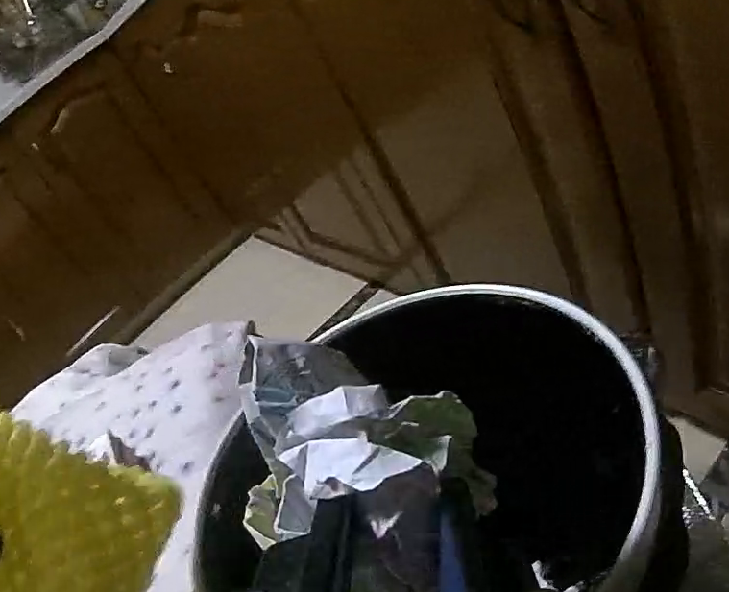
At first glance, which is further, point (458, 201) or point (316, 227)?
point (316, 227)

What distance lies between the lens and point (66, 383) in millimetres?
633

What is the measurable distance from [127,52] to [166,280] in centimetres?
67.2

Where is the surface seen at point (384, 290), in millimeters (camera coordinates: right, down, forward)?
(42, -12, 1233)

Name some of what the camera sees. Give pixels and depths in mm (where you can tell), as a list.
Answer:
- yellow net (44, 528)
- open bin (643, 392): 194 mm
- wrapper (359, 461): 111 mm

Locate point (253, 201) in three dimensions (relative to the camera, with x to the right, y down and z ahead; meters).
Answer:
(-0.280, -0.239, 1.464)

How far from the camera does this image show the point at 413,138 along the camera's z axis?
27.86 inches

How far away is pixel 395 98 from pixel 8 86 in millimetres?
1651

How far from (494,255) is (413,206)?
0.151m

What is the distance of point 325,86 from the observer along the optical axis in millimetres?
778

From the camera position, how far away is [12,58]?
61.63 inches

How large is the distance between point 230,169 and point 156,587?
4.121ft

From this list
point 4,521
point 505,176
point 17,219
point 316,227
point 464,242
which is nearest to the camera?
point 4,521

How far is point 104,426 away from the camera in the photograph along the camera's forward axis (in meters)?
0.412

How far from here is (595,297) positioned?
0.652m

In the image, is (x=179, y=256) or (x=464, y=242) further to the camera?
(x=179, y=256)

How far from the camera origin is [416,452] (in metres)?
0.115

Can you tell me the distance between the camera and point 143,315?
1.648 metres
